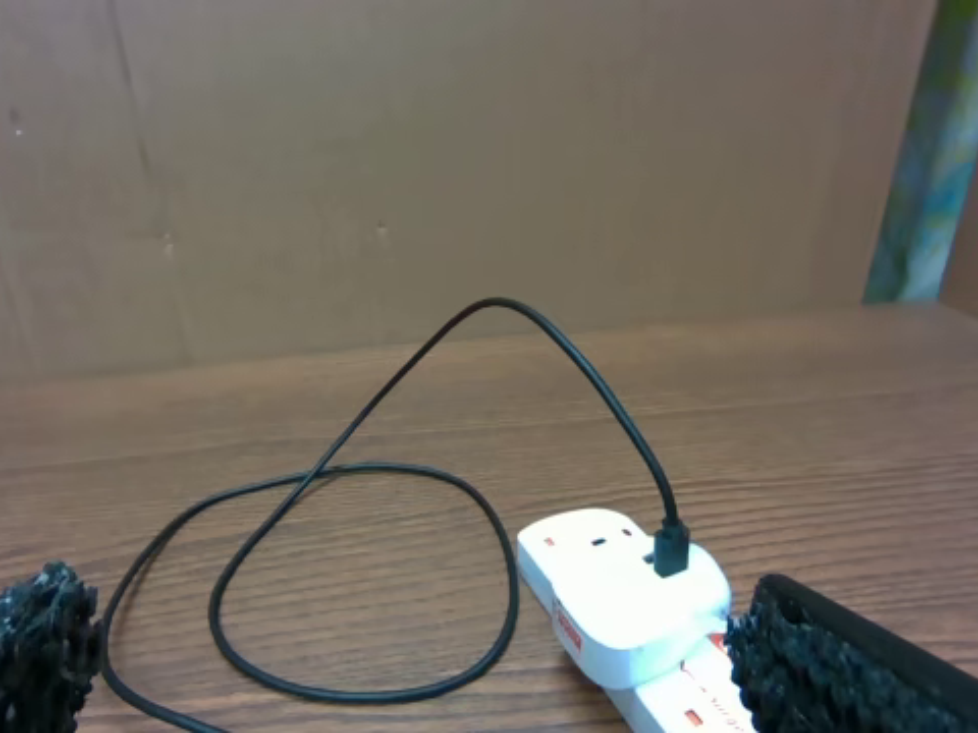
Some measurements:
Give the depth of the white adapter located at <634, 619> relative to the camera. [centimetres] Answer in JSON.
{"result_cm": 25.8}
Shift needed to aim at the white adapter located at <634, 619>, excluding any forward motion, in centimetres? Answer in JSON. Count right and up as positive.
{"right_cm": 8.0, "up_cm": -12.7}
